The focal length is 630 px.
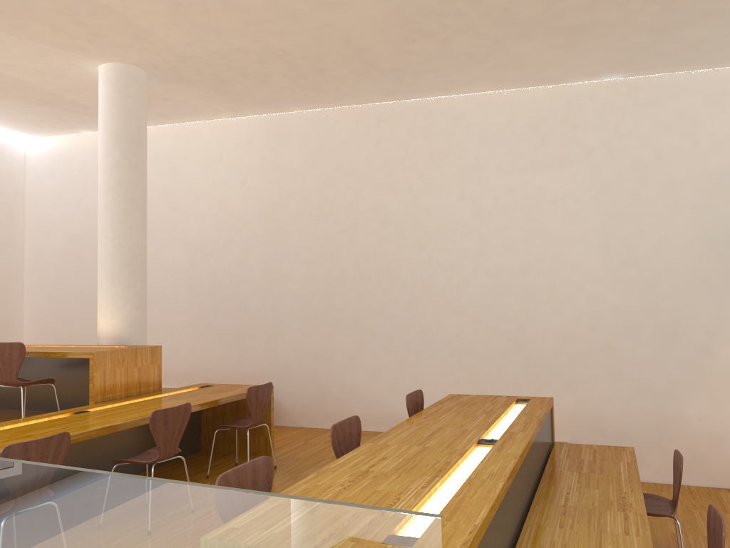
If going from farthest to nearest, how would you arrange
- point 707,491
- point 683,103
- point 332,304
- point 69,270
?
point 69,270 → point 332,304 → point 683,103 → point 707,491

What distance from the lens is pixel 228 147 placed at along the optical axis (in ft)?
24.0

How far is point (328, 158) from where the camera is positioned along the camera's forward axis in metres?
6.86

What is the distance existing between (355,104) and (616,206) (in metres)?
2.85

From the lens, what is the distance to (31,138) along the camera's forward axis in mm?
8441

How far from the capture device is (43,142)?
8365mm

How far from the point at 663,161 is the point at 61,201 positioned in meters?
7.08

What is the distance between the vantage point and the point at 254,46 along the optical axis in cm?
541

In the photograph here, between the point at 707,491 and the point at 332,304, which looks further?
the point at 332,304

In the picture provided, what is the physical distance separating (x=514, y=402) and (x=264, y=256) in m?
3.63

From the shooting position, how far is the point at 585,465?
3.85m

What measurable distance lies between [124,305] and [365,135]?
2978 millimetres

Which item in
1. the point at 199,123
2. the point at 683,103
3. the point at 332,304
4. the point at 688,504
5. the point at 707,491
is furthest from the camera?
the point at 199,123

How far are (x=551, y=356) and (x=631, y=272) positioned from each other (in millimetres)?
1056

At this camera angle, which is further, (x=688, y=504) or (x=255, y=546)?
(x=688, y=504)

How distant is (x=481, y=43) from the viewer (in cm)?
523

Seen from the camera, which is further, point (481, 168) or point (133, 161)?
point (481, 168)

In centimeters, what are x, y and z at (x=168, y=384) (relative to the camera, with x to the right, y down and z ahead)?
(-232, 130, 748)

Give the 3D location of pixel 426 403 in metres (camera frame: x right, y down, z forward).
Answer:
(0.62, 1.30, 6.35)

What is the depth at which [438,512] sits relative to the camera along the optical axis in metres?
2.12

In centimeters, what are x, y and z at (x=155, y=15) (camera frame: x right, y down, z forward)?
(-163, -201, 492)

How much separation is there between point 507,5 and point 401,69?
1.39 metres

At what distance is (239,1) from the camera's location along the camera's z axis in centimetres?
466
